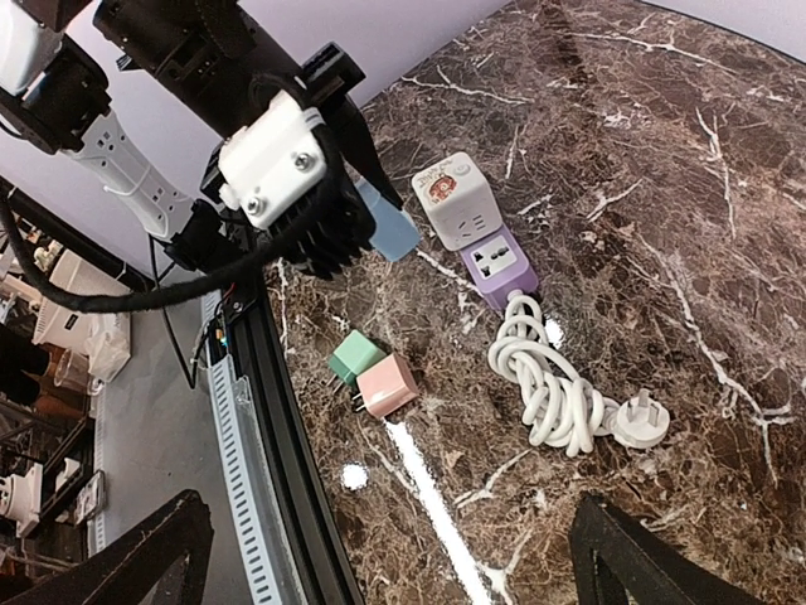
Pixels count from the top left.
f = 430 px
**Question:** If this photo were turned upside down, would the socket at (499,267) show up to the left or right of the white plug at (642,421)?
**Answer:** right

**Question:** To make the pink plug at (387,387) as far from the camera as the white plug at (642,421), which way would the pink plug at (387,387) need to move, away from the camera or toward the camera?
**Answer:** toward the camera

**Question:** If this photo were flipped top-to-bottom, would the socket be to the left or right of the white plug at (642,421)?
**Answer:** left

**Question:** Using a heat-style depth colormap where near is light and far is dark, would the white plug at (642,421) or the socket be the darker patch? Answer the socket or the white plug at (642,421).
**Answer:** the socket

